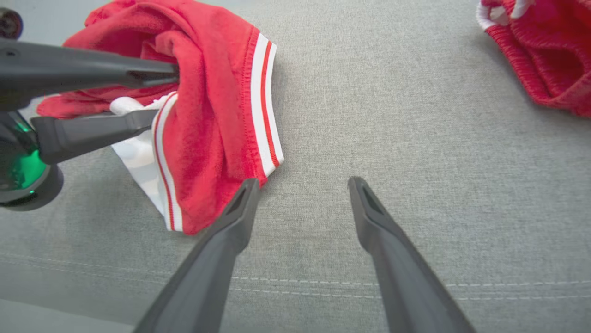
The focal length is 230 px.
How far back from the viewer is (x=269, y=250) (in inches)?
5.51

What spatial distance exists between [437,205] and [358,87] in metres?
0.099

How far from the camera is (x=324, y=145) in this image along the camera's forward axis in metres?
0.157

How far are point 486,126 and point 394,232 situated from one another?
0.119 meters

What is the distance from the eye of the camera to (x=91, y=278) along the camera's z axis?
0.168 metres

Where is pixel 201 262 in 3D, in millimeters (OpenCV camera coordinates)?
(-26, 27, 63)

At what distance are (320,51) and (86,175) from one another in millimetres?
237

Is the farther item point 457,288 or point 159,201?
point 159,201

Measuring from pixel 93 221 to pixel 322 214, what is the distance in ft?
0.600

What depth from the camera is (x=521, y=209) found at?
11.6 centimetres

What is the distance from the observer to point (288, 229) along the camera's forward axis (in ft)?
0.464

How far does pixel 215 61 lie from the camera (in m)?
0.137

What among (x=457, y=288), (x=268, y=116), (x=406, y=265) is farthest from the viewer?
(x=268, y=116)

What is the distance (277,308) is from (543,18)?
9.34 inches

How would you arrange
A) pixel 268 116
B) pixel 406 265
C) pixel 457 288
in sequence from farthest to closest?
pixel 268 116 → pixel 457 288 → pixel 406 265

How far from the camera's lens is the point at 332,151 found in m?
0.155

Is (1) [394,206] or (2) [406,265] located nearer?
(2) [406,265]

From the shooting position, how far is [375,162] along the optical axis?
146 mm

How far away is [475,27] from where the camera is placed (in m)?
0.178

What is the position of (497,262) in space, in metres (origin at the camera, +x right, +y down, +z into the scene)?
(0.101, 0.049, 0.111)

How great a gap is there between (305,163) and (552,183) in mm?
137

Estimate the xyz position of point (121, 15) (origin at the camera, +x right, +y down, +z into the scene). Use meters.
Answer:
(-0.117, -0.101, 0.149)

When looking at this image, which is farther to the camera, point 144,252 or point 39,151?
point 144,252
